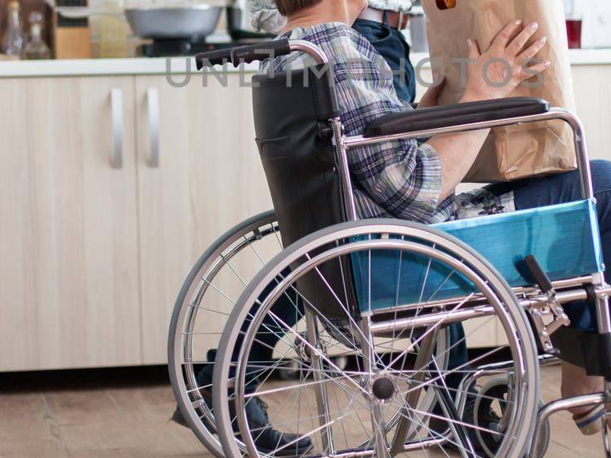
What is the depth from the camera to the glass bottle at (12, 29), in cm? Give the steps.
Edge pixels: (18, 1), (11, 57)
Real size across the view ~ 16.8 cm
Size in pixels = sqrt((18 - 11)**2 + (57 - 1)**2) = 56 px
Focal length ~ 1270 px
Depth = focal length * real size / size in pixels = 1270 * 16.8 / 56 = 381.0 cm
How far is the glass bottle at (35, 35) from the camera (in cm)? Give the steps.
Edge pixels: (36, 10), (36, 59)
Real size across the view ~ 14.6 cm
Size in pixels = 59 - 10 = 49 px
Depth = focal length * real size / size in pixels = 1270 * 14.6 / 49 = 378.4 cm
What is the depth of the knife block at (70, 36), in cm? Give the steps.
Edge pixels: (72, 8), (72, 59)
Real size across the view ~ 15.2 cm
Size in pixels = 59 - 8 = 51 px
Depth = focal length * real size / size in pixels = 1270 * 15.2 / 51 = 378.5 cm
